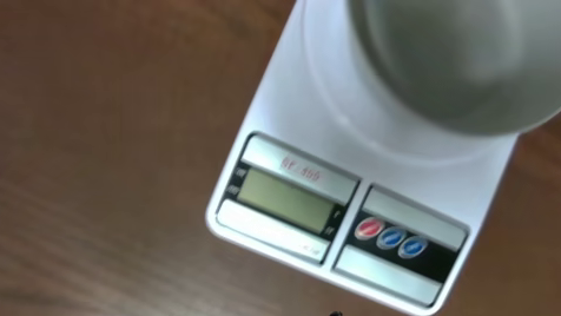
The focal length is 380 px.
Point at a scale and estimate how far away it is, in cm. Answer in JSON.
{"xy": [355, 189], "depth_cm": 22.0}
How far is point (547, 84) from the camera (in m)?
0.181
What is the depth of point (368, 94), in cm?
20.0
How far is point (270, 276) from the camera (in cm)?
23.4
